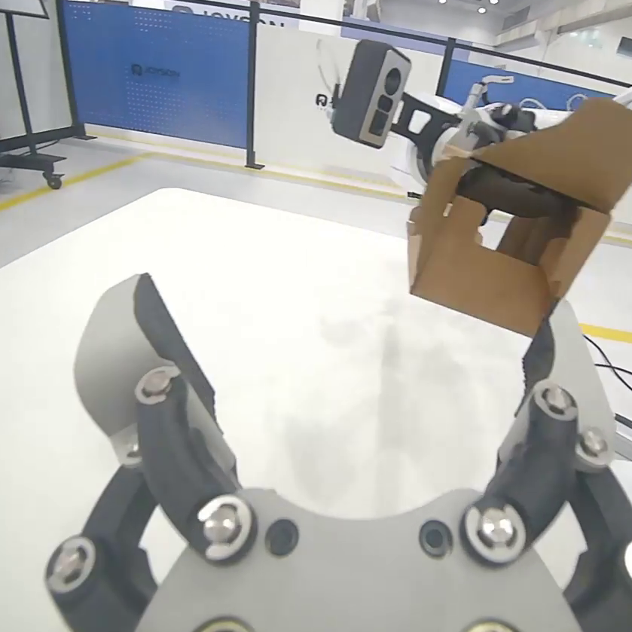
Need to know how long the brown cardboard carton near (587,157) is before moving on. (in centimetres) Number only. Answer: 11.8
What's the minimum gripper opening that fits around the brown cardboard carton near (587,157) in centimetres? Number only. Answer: 7.6
